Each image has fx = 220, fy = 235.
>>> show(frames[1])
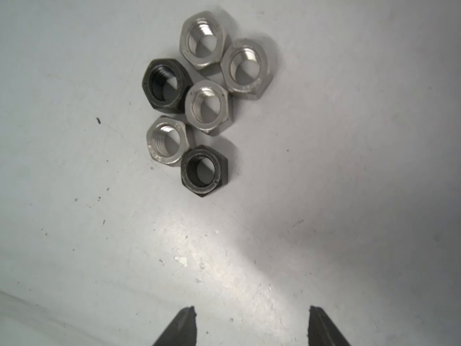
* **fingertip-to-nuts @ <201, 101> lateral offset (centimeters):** left: 3.1
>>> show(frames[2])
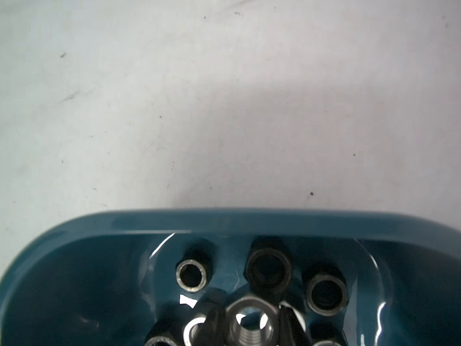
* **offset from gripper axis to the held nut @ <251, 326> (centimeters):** left: 0.2, down: 0.6
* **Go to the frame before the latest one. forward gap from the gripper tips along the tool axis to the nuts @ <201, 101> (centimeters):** 6.7
